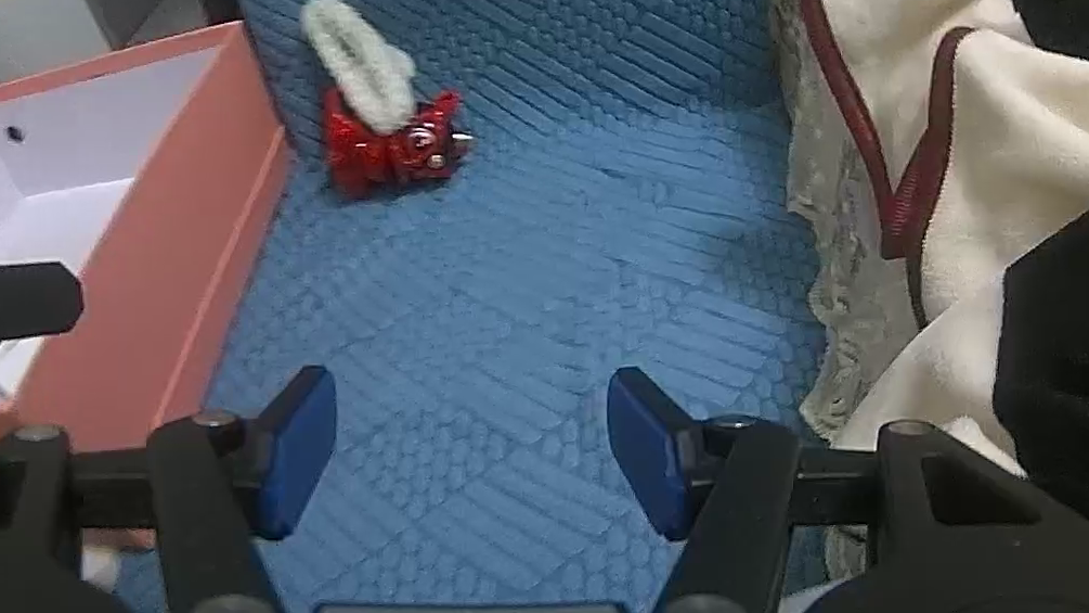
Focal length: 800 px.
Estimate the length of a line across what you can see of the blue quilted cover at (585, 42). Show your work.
Physical size ≈ 34.8 cm
Edge pixels: (270, 81), (766, 20)
Size in pixels = √((766 - 270)² + (81 - 20)²) = 500 px
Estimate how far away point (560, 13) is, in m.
0.519
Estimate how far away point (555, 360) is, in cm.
40.8
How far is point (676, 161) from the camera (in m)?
0.504
